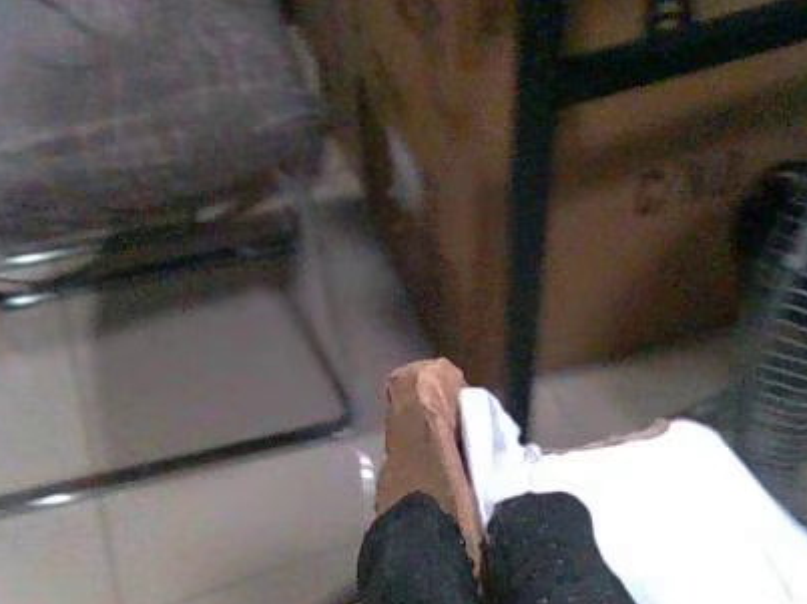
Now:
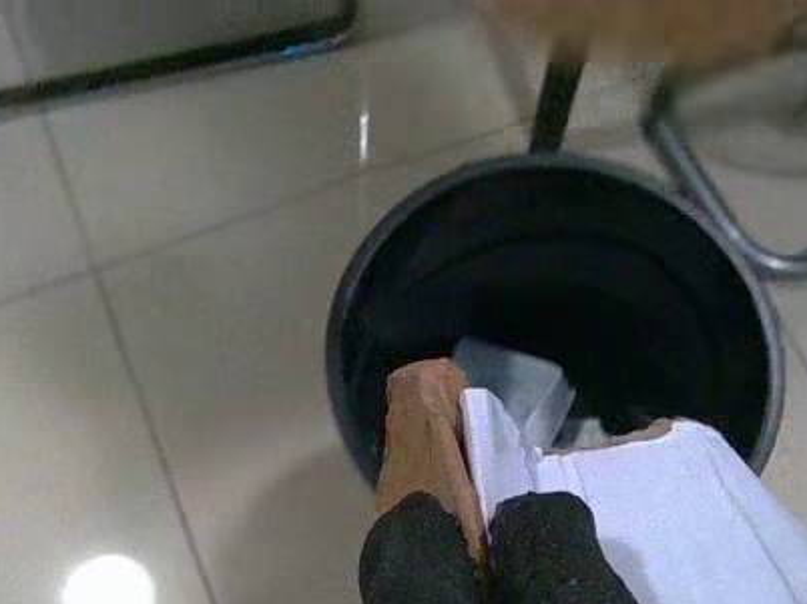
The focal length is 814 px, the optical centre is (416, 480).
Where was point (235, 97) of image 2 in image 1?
[253, 481]
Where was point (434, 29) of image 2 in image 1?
hidden
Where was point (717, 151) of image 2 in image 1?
hidden
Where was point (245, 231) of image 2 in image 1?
[252, 590]
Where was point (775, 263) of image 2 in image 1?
out of view
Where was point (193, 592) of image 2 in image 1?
out of view
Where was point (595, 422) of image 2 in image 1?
out of view
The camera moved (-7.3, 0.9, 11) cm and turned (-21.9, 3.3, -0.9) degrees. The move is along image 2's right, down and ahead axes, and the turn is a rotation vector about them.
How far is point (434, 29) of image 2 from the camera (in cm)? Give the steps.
In image 1: hidden, so can't triangulate
Depth by eye ≈ 81.9 cm
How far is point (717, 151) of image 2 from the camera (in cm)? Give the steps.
In image 1: hidden, so can't triangulate
Depth by eye ≈ 78.4 cm
